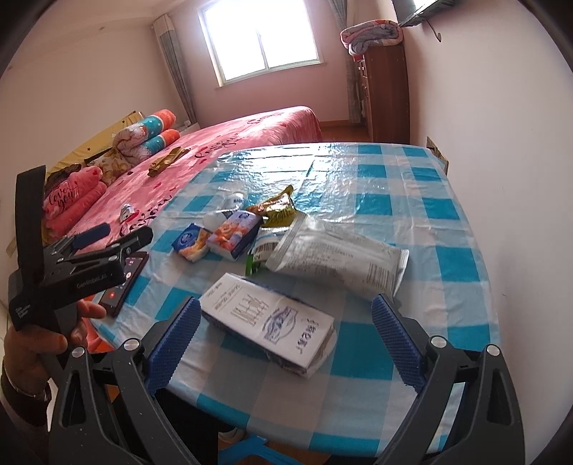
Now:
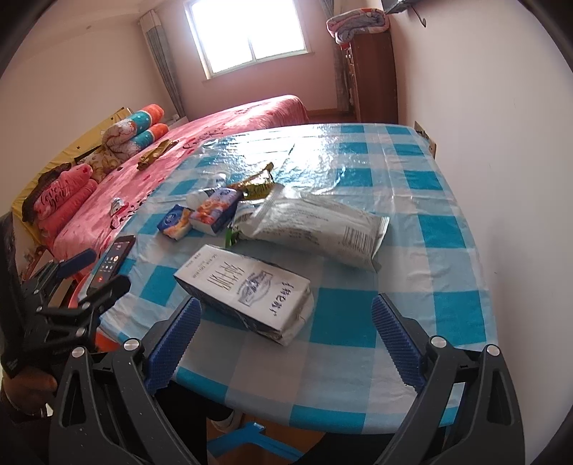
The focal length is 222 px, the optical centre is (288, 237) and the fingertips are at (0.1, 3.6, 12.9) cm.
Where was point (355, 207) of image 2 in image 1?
[376, 238]
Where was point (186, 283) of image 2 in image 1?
[208, 315]
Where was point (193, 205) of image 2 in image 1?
[211, 227]
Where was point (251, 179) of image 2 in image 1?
[272, 203]
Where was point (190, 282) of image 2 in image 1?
[213, 313]
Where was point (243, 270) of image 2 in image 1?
[267, 305]
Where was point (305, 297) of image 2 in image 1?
[329, 334]
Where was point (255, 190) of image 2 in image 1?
[276, 216]
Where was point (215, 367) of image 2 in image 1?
[237, 396]
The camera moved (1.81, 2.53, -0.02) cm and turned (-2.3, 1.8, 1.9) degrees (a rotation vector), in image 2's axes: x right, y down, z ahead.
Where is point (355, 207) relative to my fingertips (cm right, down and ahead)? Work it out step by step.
Same point in image 1: (376, 238)
Lens distortion: too large to triangulate
Depth by eye ~ 27.9 cm
Right of the camera ~ 8.8 cm
Down from the camera ~ -4.0 cm
Offset = (right, down, depth) - fingertips = (8.8, -4.0, 27.9) - (0.1, 3.6, 12.9) = (8.7, -7.6, 15.0) cm
Between the fingers? no
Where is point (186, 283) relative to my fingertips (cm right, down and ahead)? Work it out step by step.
Same point in image 1: (208, 315)
Lens distortion: too large to triangulate
Depth by eye ~ 20.0 cm
Right of the camera ~ -10.2 cm
Down from the camera ~ 4.6 cm
Offset = (right, down, depth) - fingertips = (-10.2, 4.6, 20.0) - (0.1, 3.6, 12.9) = (-10.3, 1.0, 7.1) cm
Between the fingers? no
